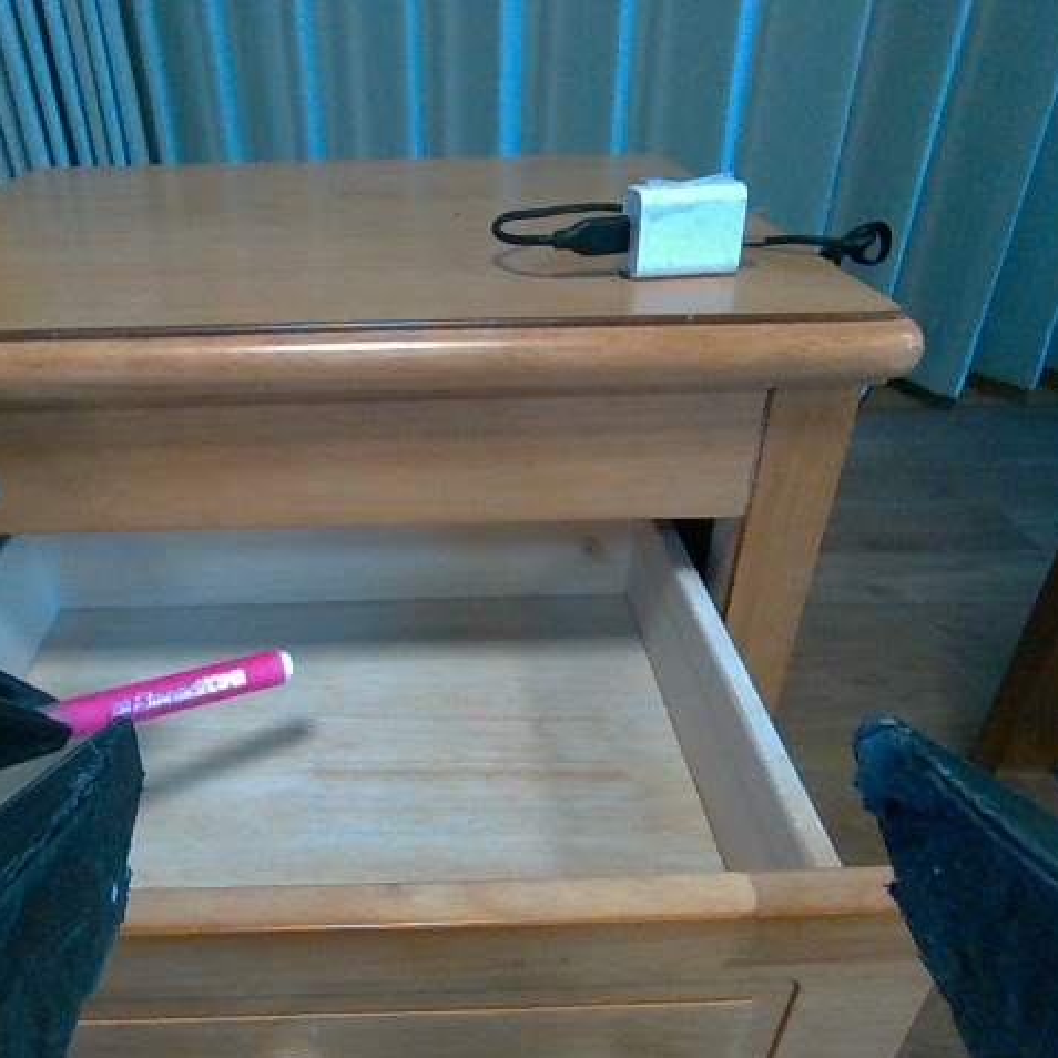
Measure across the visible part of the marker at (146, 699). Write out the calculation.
True span ~ 9.5 cm
Endpoints: (61, 722), (291, 662)
Span in the image = sqrt((291 - 61)**2 + (722 - 662)**2) = 238 px
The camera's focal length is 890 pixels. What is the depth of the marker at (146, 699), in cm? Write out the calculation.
Distance = focal length * true span / span in the image = 890 * 9.5 / 238 = 35.5 cm
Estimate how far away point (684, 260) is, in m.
0.380
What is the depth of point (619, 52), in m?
1.245
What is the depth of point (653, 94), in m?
1.306
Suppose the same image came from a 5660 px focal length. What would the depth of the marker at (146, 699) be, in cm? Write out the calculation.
Distance = focal length * true span / span in the image = 5660 * 9.5 / 238 = 225.9 cm
